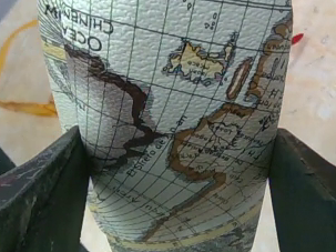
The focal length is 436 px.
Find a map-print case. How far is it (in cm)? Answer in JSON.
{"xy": [173, 84], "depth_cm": 11.0}
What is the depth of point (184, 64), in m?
0.11
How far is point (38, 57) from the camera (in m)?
0.62
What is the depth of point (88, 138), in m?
0.13
